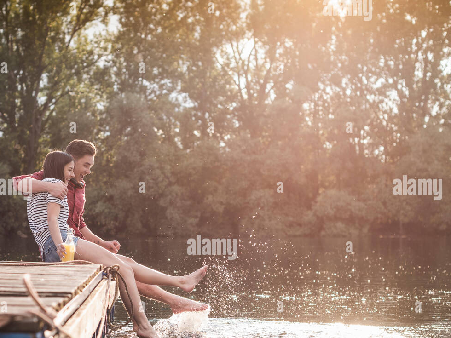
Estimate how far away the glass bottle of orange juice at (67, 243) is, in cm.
688.3
